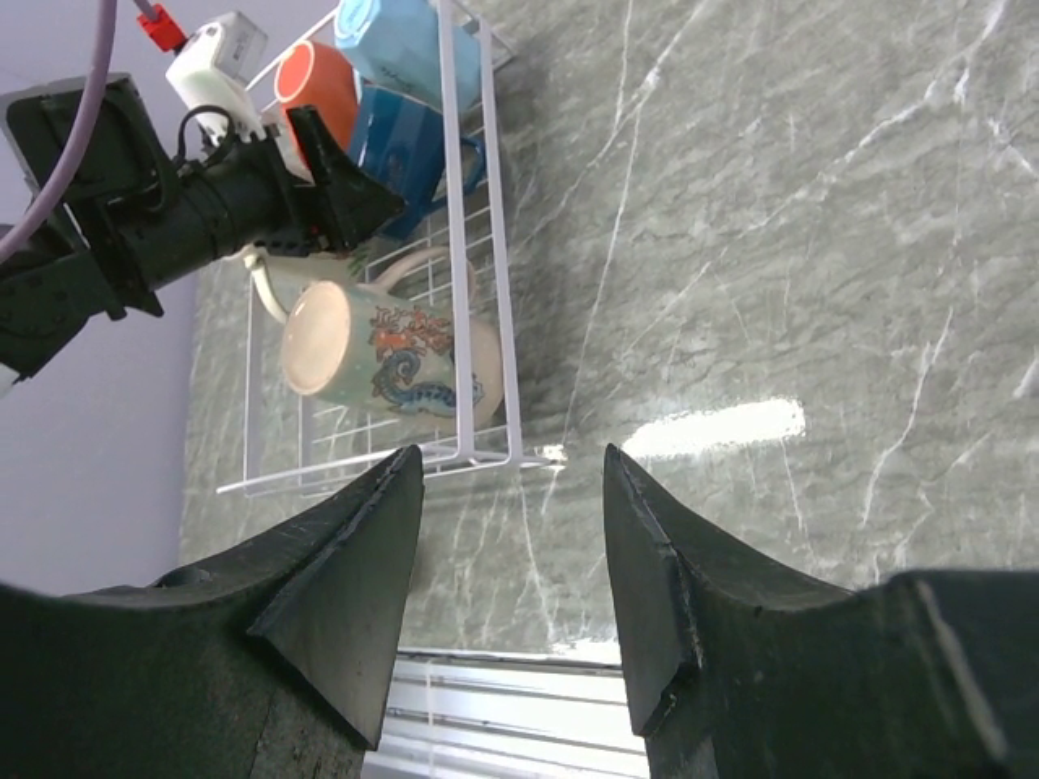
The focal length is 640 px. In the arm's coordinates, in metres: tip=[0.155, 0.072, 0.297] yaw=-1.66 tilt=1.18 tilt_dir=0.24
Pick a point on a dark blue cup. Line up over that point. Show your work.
Dark blue cup: pixel (398, 133)
Going straight down, the gripper lands at: (829, 492)
Gap right in the picture ≈ -0.266 m
Gap up in the picture ≈ 0.277 m
Picture right, in the arm's axes = (cos(yaw), sin(yaw)) = (cos(-1.66), sin(-1.66)) = (-0.089, -0.996)
Picture up, in the arm's axes = (-sin(yaw), cos(yaw)) = (0.996, -0.089)
Move = gap right × picture right + gap up × picture up = -0.266 × (-0.089, -0.996) + 0.277 × (0.996, -0.089) = (0.300, 0.240) m
Target = tip + move = (0.155, 0.072) + (0.300, 0.240) = (0.455, 0.312) m
Length of the move = √(0.300² + 0.240²) = 0.384 m
Lined up before the move (within 0.02 m)? 0.384 ≥ 0.02, so no
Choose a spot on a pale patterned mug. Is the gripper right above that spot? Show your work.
Pale patterned mug: pixel (369, 349)
Going straight down, the gripper lands at: (829, 492)
Gap right in the picture ≈ -0.220 m
Gap up in the picture ≈ 0.086 m
Picture right, in the arm's axes = (cos(yaw), sin(yaw)) = (cos(-1.66), sin(-1.66)) = (-0.089, -0.996)
Picture up, in the arm's axes = (-sin(yaw), cos(yaw)) = (0.996, -0.089)
Move = gap right × picture right + gap up × picture up = -0.220 × (-0.089, -0.996) + 0.086 × (0.996, -0.089) = (0.105, 0.211) m
Target = tip + move = (0.155, 0.072) + (0.105, 0.211) = (0.260, 0.283) m
Length of the move = √(0.105² + 0.211²) = 0.236 m
Lined up (within 0.02 m)? 0.236 ≥ 0.02, so no
